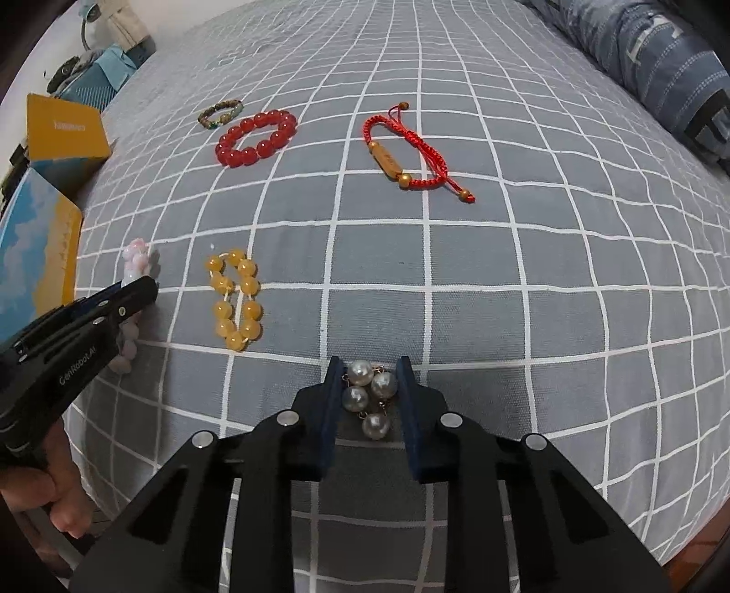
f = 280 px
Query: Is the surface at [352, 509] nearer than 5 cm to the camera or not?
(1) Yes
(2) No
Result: (2) No
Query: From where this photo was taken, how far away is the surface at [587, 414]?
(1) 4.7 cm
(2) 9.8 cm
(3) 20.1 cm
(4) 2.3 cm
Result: (2) 9.8 cm
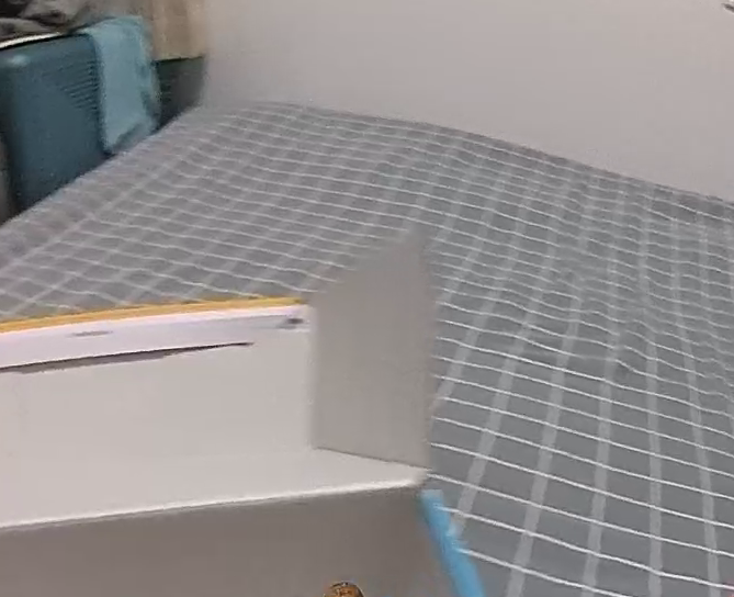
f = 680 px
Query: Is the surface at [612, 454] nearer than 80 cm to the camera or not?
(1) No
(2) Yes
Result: (2) Yes
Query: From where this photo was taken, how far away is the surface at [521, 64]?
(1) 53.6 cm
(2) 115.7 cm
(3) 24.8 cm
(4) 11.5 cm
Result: (2) 115.7 cm
